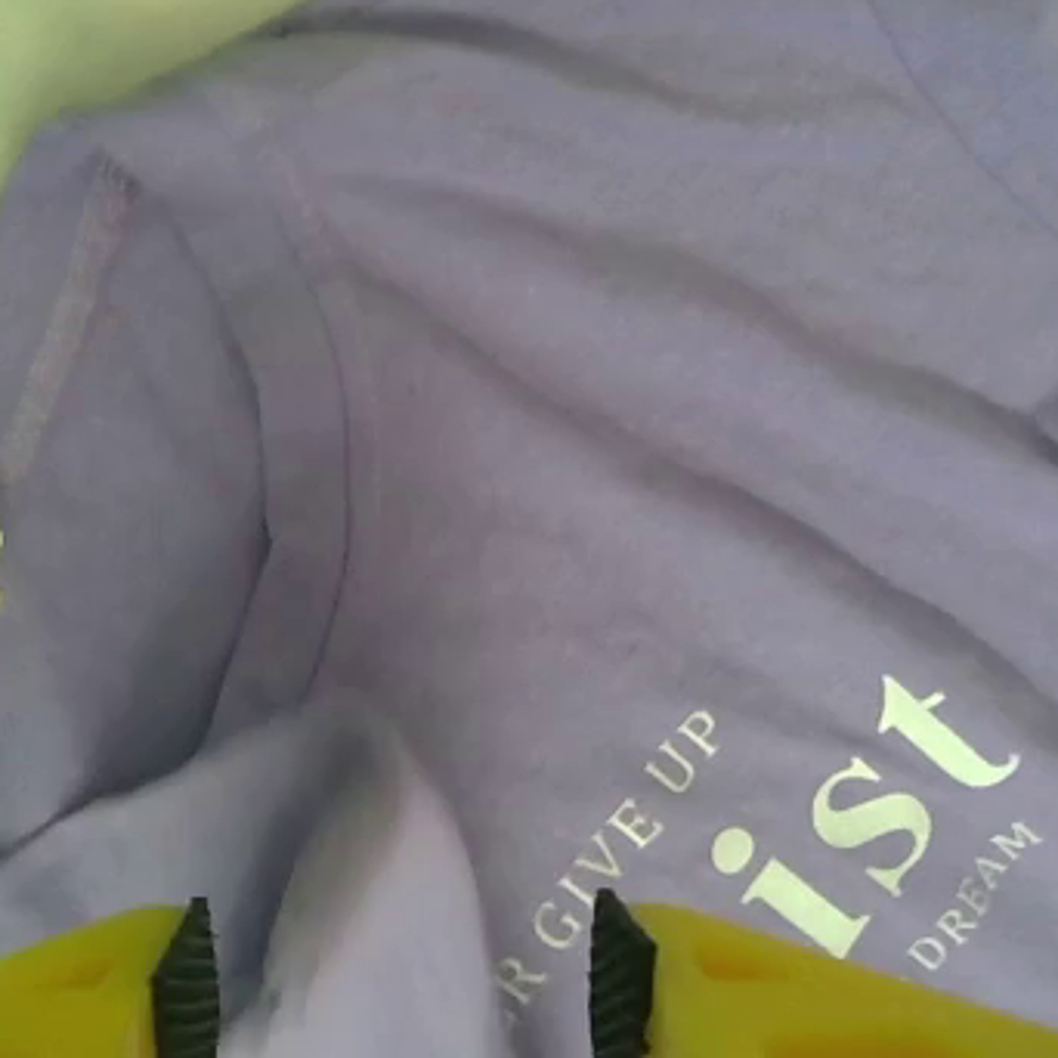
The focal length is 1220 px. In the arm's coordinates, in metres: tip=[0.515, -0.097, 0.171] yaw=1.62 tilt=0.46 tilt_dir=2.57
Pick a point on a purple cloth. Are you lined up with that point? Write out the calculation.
Purple cloth: at (784, 329)
Where the gripper would land: (188, 638)
Gap right in the picture: about 0.127 m
Gap up in the picture: about 0.059 m
Picture right, in the arm's axes = (cos(yaw), sin(yaw)) = (cos(1.62), sin(1.62)) = (-0.049, 0.999)
Picture up, in the arm's axes = (-sin(yaw), cos(yaw)) = (-0.999, -0.049)
Move = gap right * picture right + gap up * picture up = 0.127 * (-0.049, 0.999) + 0.059 * (-0.999, -0.049) = (-0.065, 0.124) m
Goal = tip + move = (0.515, -0.097) + (-0.065, 0.124) = (0.450, 0.027) m
Length of the move = sqrt((-0.065)^2 + 0.124^2) = 0.140 m
Lined up (within 0.02 m)? 0.140 >= 0.02, so no
